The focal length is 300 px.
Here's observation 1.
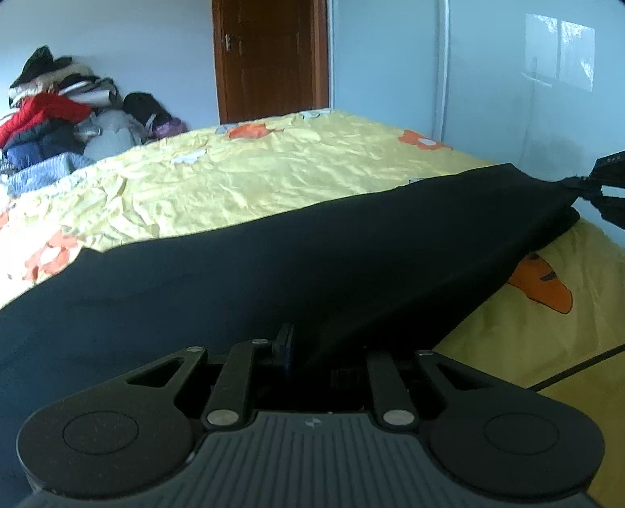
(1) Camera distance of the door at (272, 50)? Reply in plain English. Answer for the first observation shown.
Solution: The camera sees the door at (272, 50) at a depth of 190.5 cm.
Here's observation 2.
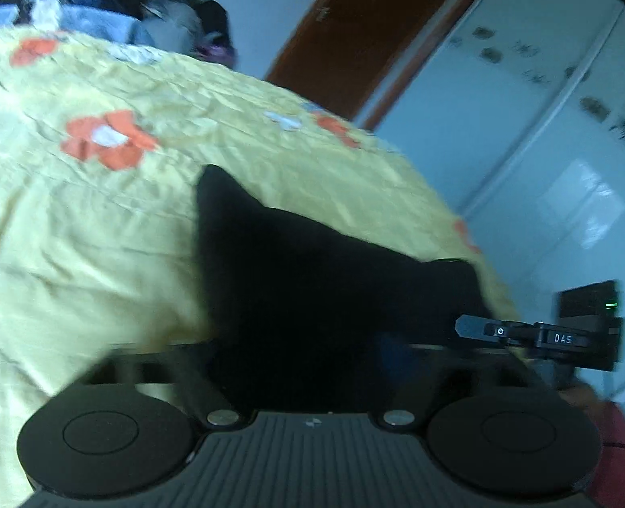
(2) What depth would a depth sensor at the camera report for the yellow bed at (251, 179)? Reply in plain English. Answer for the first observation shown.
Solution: Along the camera's viewing axis, the yellow bed at (251, 179) is 34.9 cm out.
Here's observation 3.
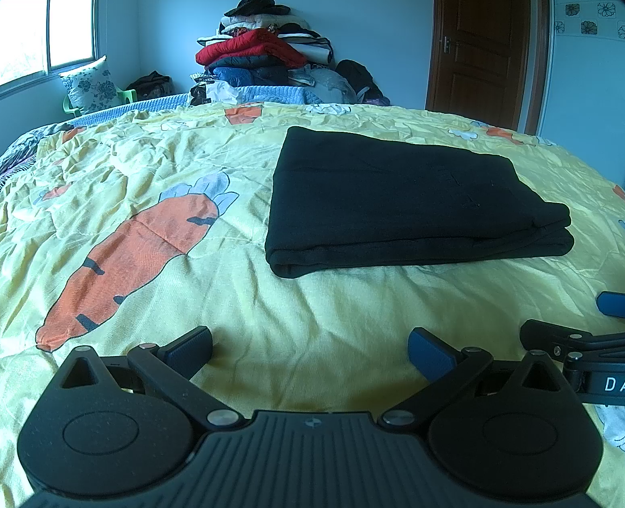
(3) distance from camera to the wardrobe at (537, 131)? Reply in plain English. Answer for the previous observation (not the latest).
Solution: The distance between the lens and the wardrobe at (537, 131) is 67.0 cm.
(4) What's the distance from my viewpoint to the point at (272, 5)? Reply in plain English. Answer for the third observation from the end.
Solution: The distance from the camera to the point at (272, 5) is 168.1 cm.
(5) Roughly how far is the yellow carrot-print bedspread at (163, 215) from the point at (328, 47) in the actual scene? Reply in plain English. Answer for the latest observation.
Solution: The point at (328, 47) lies at a distance from the yellow carrot-print bedspread at (163, 215) of about 207.4 cm.
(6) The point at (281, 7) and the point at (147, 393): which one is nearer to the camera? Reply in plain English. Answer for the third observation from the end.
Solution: Of the point at (281, 7) and the point at (147, 393), the one in front from the camera's view is the point at (147, 393).
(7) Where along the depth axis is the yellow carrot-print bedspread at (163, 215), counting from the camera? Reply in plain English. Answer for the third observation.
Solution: The camera sees the yellow carrot-print bedspread at (163, 215) at a depth of 24.5 cm.
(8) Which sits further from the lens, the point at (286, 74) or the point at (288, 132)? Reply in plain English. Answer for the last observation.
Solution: Between the point at (288, 132) and the point at (286, 74), the greater distance from the camera belongs to the point at (286, 74).
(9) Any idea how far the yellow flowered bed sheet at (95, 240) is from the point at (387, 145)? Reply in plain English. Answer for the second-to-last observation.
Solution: A straight line from the yellow flowered bed sheet at (95, 240) to the point at (387, 145) would be 64.6 cm long.
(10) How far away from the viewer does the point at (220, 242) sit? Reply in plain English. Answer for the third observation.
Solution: Measured from the camera, the point at (220, 242) is 21.1 cm away.
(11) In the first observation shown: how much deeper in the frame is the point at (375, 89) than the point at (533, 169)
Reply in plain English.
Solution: Depth-wise, the point at (375, 89) exceeds the point at (533, 169) by 47.0 cm.
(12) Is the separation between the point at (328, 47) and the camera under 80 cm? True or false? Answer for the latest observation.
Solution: false
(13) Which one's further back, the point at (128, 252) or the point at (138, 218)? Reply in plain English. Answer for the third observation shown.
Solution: Out of the point at (128, 252) and the point at (138, 218), the one further from the camera is the point at (138, 218).
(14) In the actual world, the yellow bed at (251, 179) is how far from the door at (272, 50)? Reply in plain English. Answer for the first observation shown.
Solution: The estimated distance from the door at (272, 50) to the yellow bed at (251, 179) is 215.0 cm.
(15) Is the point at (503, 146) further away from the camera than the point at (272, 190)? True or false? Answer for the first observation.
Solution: true
